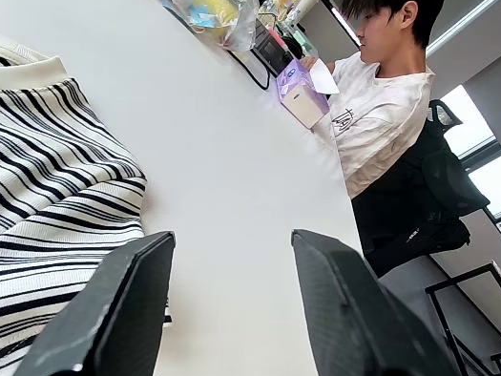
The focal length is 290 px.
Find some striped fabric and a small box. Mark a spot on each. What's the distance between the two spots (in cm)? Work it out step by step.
Striped fabric: at (38, 191), depth ≈ 15.8 cm
Small box: at (299, 95), depth ≈ 63.0 cm
Gap in the image plane ≈ 35.1 cm
Depth gap = 63.0 - 15.8 = 47.2 cm
Total distance = √(gap in the image plane² + depth gap²) = √(35.1² + 47.2²) = 58.8 cm
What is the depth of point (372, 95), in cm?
85.2
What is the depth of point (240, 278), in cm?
24.9
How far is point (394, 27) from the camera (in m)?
0.799
